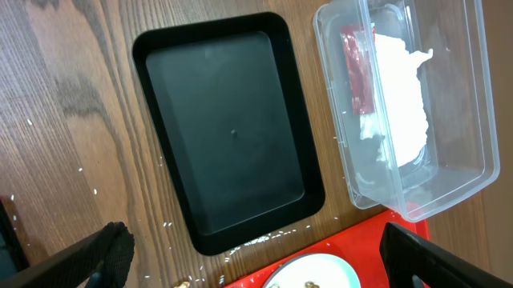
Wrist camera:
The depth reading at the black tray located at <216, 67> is 13 inches.
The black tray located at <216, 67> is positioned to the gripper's left.
